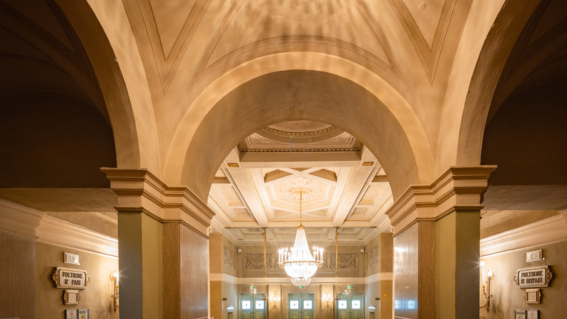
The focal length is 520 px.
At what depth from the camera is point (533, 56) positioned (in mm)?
4866

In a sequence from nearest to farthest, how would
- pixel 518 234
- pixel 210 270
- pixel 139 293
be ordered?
pixel 139 293, pixel 518 234, pixel 210 270

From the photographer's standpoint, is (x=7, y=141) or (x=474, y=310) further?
(x=7, y=141)

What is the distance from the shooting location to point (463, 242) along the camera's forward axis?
4.79 meters

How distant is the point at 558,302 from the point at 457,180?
394 cm

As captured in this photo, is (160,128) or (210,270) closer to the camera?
(160,128)

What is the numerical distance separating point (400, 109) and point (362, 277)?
56.2 feet

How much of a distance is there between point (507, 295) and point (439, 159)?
510 centimetres

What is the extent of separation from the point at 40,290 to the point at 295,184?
6.62 meters

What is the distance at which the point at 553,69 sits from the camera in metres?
5.61

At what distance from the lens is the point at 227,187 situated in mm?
12896

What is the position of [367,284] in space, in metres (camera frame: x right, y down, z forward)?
(3.38, 5.03, 21.01)

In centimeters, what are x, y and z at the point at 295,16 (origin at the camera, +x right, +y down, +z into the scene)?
(13, -154, 557)

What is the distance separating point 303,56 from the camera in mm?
5824

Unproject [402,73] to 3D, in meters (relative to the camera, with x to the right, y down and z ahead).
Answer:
(1.30, -0.95, 5.64)

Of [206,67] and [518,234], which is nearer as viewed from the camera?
[206,67]

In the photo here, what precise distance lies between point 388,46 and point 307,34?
3.00 ft

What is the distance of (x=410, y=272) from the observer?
578 centimetres

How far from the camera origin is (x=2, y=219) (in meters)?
6.89

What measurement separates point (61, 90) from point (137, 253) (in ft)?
7.90

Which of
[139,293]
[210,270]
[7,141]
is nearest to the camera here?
[139,293]

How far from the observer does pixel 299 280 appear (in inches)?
641

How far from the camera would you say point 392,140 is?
6138mm
